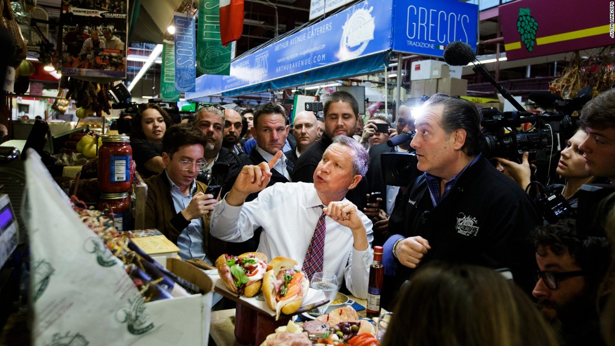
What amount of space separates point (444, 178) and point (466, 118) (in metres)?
0.32

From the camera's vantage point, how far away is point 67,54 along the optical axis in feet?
8.81

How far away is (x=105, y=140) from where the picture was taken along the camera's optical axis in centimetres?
177

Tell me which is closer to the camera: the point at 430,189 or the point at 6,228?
the point at 6,228

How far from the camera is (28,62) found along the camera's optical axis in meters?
4.80

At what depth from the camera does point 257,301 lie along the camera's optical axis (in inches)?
59.5

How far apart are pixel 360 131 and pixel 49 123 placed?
6.81 metres

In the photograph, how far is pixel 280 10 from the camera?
1279 centimetres

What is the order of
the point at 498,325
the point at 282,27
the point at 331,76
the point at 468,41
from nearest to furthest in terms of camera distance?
the point at 498,325 → the point at 468,41 → the point at 331,76 → the point at 282,27

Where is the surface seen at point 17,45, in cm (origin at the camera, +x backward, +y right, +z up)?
(-259, -180, 79)

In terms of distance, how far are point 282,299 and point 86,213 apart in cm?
69

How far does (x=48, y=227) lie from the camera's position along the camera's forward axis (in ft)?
2.58

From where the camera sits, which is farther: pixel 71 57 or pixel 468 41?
pixel 468 41

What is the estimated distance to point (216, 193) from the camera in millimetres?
2637

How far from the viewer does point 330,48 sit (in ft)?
20.7

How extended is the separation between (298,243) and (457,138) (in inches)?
41.4

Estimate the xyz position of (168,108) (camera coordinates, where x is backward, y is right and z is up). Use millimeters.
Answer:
(-5797, -1928, 892)

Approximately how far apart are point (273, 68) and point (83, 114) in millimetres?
3761

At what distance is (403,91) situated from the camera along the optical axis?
7379 millimetres

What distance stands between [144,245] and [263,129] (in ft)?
7.34

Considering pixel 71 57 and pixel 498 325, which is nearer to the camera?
pixel 498 325

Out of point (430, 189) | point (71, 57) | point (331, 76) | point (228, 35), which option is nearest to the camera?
point (430, 189)

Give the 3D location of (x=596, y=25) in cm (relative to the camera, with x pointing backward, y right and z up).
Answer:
(-440, 305, 155)
